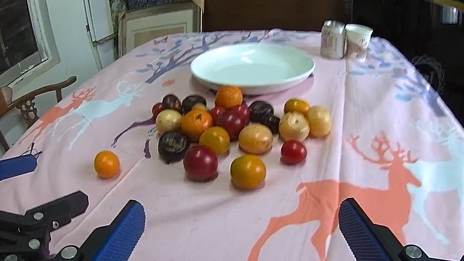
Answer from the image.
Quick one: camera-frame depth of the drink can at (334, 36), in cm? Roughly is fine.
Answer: 54
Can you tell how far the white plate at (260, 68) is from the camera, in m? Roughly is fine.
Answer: 0.52
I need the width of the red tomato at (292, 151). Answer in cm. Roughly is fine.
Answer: 3
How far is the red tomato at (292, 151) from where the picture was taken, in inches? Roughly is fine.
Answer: 11
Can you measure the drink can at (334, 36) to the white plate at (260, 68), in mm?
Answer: 215
